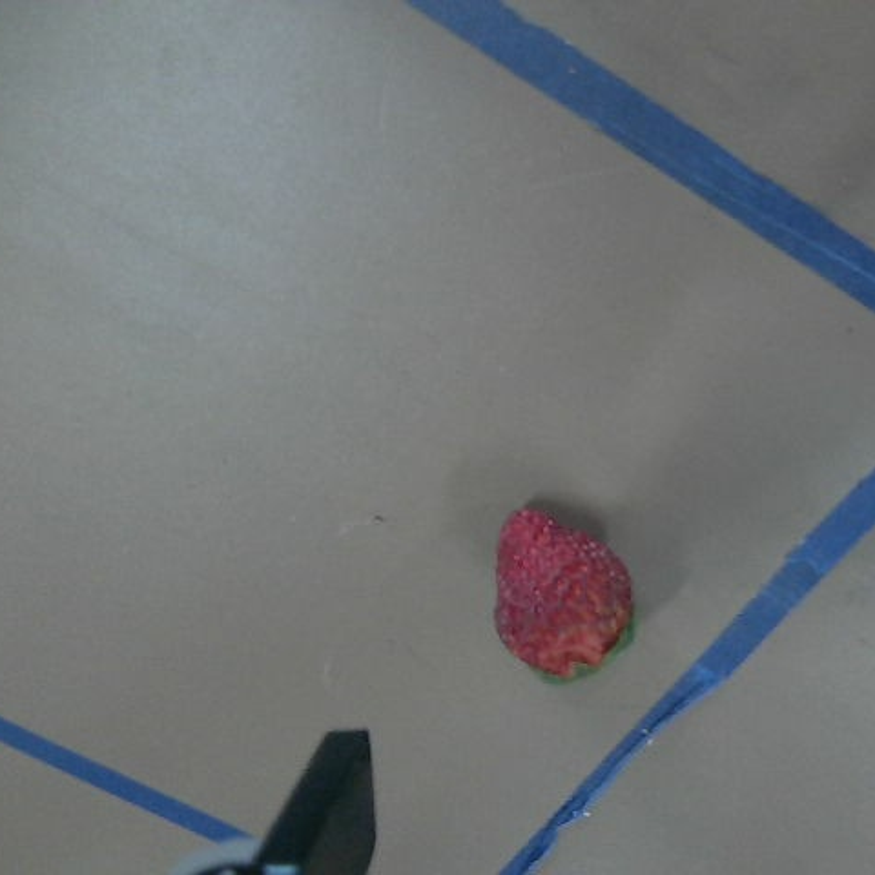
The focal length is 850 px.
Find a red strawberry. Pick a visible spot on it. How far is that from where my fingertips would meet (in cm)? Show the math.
Where the fingertips would meet: pixel (624, 745), depth: about 16.0 cm
Red strawberry: pixel (564, 587), depth: about 18.3 cm
Forward = object depth - fingertip depth = 18.3 - 16.0 = 2.3 cm
Right of the fingertips: about -1.1 cm
Down from the fingertips: about -2.6 cm
Straight-line distance = sqrt(forward^2 + right^2 + down^2) = sqrt(2.3^2 + (-1.1)^2 + (-2.6)^2) = 3.6 cm
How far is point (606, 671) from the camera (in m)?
0.22
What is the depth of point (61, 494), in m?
0.21
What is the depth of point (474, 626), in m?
0.22
